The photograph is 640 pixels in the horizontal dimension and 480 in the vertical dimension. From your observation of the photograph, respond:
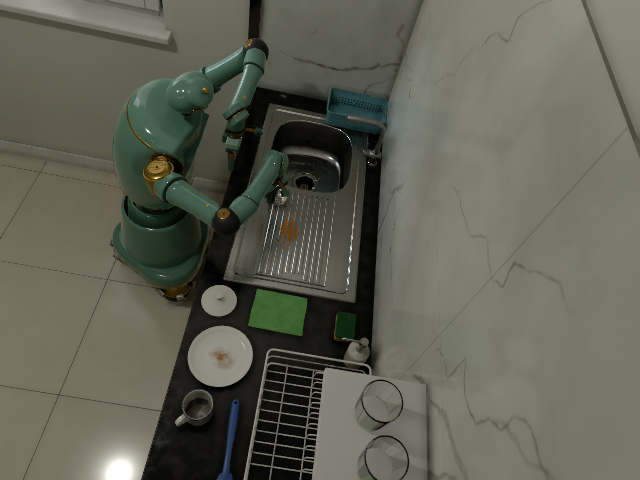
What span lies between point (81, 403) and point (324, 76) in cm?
182.8

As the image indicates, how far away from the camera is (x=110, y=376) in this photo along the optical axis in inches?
89.41

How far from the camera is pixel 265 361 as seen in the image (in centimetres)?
143.7

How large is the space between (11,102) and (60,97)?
0.984ft

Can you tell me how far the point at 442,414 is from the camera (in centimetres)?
92.5

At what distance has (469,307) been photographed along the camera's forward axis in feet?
2.927

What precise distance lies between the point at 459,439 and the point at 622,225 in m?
0.476

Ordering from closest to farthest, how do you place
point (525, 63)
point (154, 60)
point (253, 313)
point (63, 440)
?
point (525, 63), point (253, 313), point (63, 440), point (154, 60)

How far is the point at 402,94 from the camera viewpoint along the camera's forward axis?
76.98 inches

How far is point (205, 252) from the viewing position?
2722mm

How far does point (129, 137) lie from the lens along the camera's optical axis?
1.676 metres

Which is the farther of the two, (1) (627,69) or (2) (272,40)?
(2) (272,40)

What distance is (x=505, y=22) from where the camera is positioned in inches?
38.49

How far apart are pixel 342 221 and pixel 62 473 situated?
1556 millimetres

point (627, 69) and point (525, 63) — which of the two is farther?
point (525, 63)

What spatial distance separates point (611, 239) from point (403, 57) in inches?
68.41

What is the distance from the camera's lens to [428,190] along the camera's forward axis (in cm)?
131.2

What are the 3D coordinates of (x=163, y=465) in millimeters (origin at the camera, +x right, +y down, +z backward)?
(-433, 624, -1353)

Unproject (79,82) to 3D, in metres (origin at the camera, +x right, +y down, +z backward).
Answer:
(-1.184, -0.775, -2.408)

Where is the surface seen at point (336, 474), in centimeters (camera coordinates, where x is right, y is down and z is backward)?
(3.1, 43.6, -91.0)

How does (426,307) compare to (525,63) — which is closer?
(525,63)

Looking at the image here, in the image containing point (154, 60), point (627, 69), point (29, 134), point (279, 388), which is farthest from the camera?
point (29, 134)

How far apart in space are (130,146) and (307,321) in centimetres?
85.6
